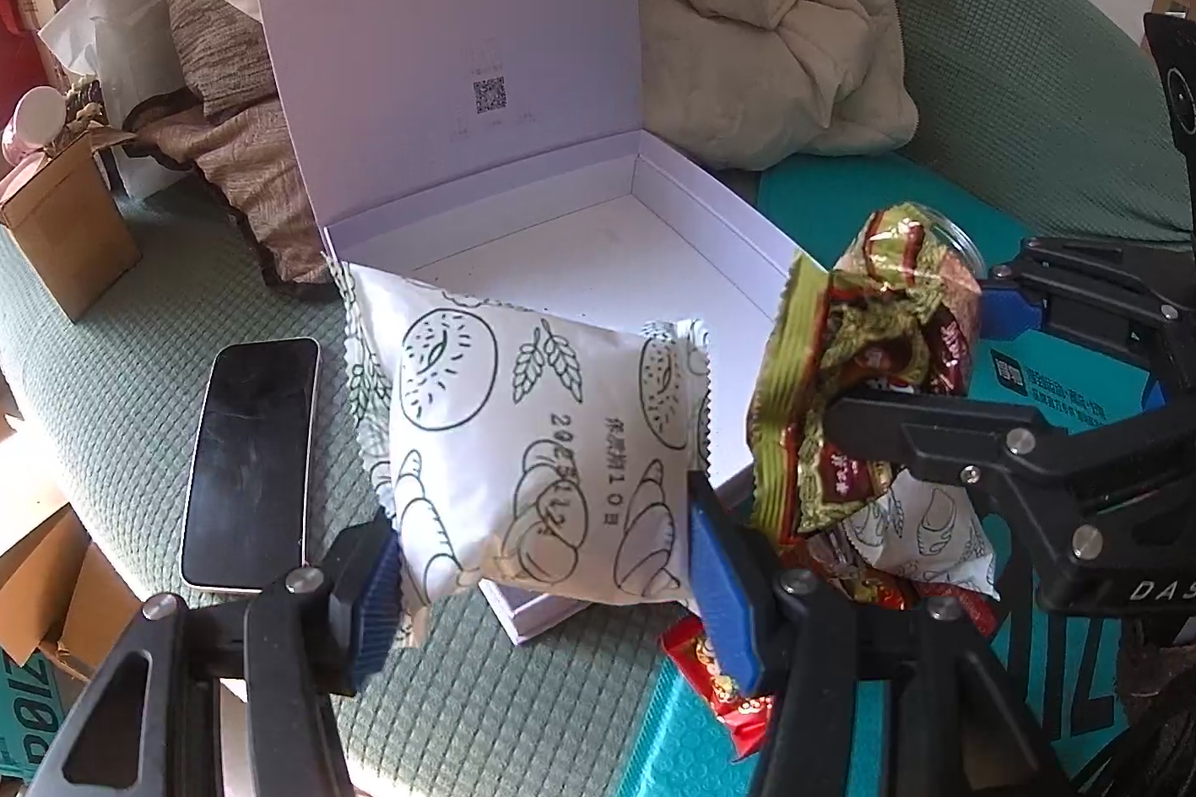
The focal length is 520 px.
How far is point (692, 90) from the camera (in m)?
0.349
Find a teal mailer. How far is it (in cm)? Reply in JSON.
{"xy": [706, 753], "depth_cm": 15.4}
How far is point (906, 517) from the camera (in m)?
0.173
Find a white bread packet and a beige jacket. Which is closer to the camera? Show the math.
White bread packet: at (545, 449), depth ≈ 9.1 cm
Beige jacket: at (756, 10), depth ≈ 33.3 cm
Compare the depths: 9.1 < 33.3
Closer to the camera: white bread packet
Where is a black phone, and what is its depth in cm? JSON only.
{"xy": [250, 466], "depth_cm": 22.1}
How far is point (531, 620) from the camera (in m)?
0.164
